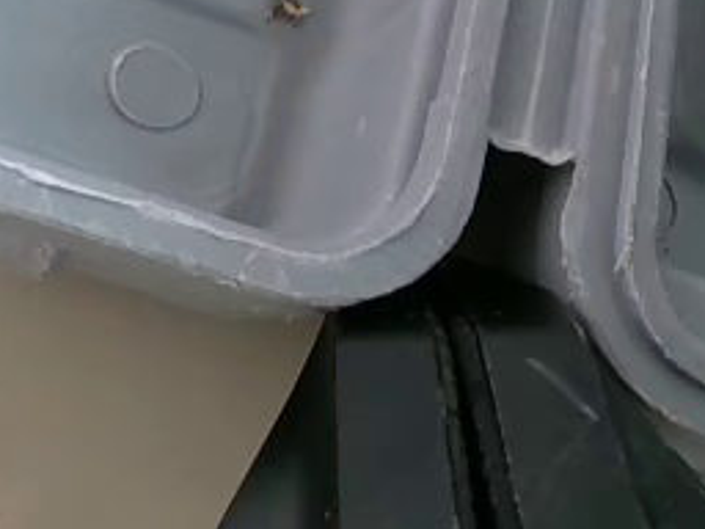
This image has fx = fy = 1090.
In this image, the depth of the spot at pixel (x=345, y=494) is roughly 2.6 inches.
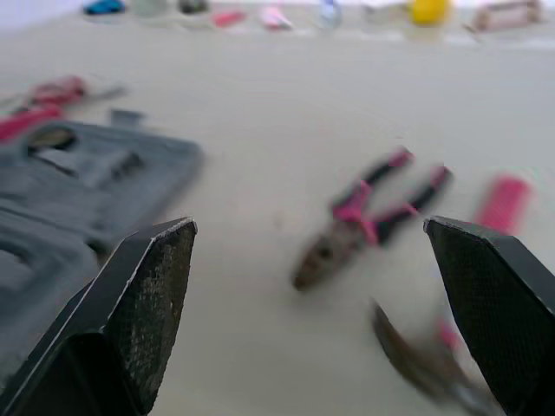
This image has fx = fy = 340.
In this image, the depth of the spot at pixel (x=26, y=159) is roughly 11.6 inches.
